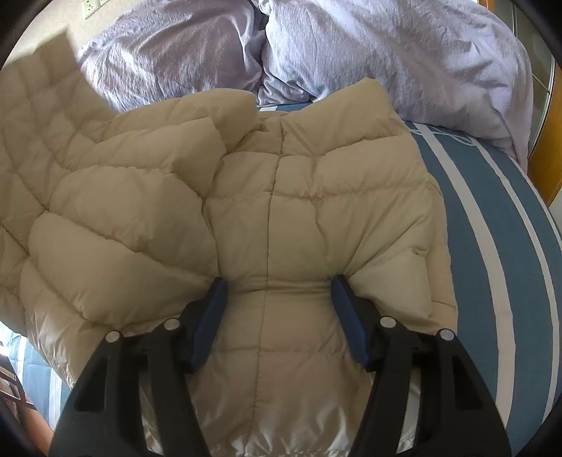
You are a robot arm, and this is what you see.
| distance from camera to the point at (289, 249) | 11.3 centimeters |
| the point at (239, 57) ↔ the point at (237, 298) distance | 36.5 centimeters |
| the point at (302, 351) to the point at (329, 356) straight line | 1.4 centimeters |
